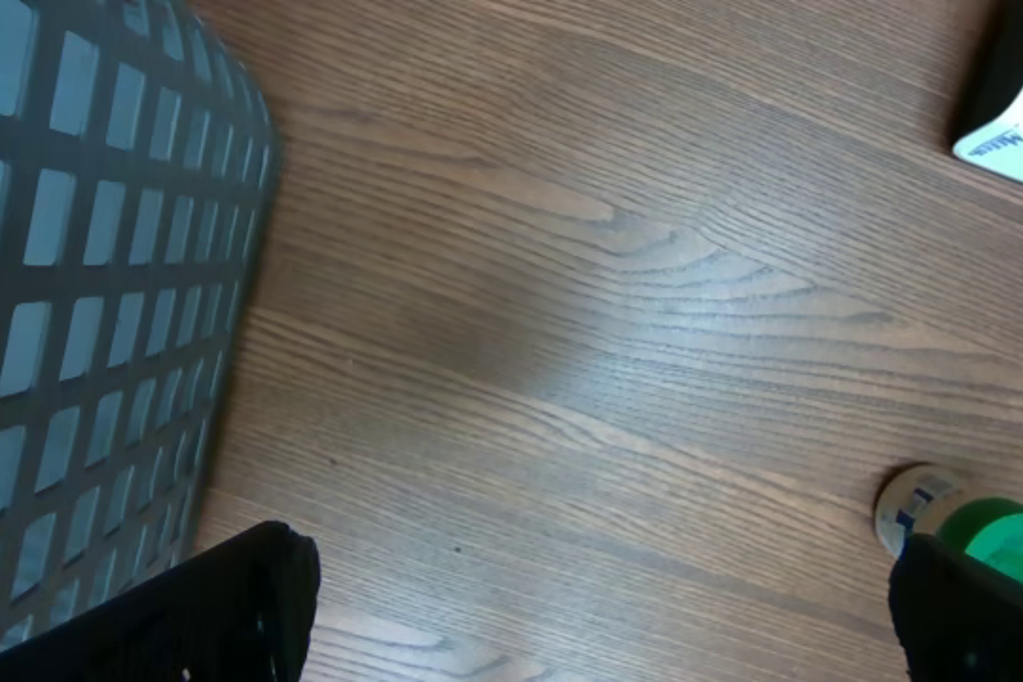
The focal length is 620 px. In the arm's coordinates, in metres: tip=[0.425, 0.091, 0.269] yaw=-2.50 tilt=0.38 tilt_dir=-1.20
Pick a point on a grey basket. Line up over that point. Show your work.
Grey basket: at (133, 144)
Where the gripper would land: (547, 357)
Gap right in the image ≈ -0.133 m
Gap up in the image ≈ 0.086 m
Image right, in the arm's axes = (cos(yaw), sin(yaw)) = (cos(-2.50), sin(-2.50)) = (-0.801, -0.598)
Image up, in the arm's axes = (-sin(yaw), cos(yaw)) = (0.598, -0.801)
Move = gap right × image right + gap up × image up = -0.133 × (-0.801, -0.598) + 0.086 × (0.598, -0.801) = (0.158, 0.011) m
Target = tip + move = (0.425, 0.091) + (0.158, 0.011) = (0.583, 0.102) m
Distance to move = √(0.158² + 0.011²) = 0.158 m
Lined up to begin with (within 0.02 m)? 0.158 ≥ 0.02, so no
